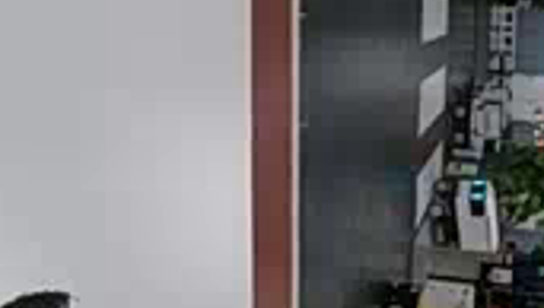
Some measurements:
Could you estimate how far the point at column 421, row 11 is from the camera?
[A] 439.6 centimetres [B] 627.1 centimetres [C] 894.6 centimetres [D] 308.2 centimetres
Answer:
B
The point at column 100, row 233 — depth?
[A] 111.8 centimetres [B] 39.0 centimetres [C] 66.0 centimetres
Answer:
B
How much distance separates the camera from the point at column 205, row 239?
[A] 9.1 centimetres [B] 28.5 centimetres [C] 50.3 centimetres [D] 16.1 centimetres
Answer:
C
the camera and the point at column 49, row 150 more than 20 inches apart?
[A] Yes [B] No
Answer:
B
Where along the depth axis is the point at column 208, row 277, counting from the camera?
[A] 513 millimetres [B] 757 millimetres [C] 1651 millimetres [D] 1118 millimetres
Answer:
A
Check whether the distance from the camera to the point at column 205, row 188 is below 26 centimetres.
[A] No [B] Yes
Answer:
A
